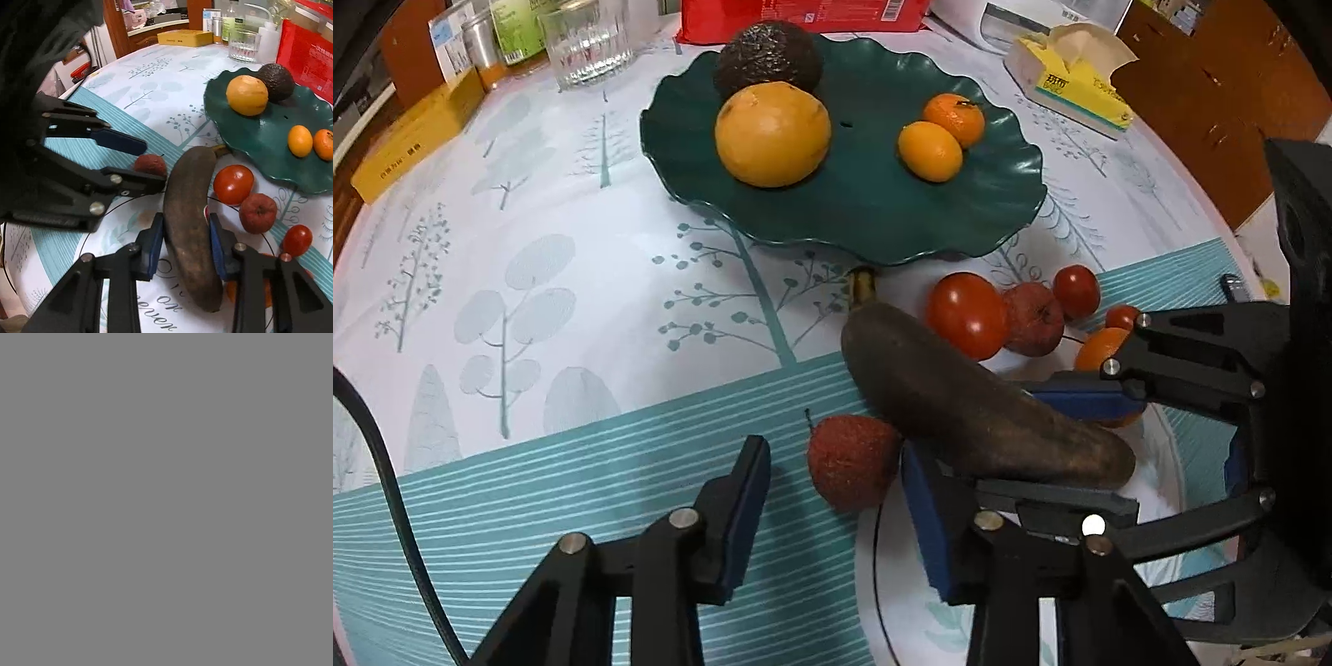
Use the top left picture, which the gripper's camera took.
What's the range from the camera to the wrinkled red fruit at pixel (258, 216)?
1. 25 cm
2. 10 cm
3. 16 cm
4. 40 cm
2. 10 cm

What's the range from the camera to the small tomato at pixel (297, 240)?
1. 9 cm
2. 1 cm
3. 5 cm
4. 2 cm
1. 9 cm

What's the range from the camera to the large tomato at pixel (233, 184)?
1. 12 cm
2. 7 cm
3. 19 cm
1. 12 cm

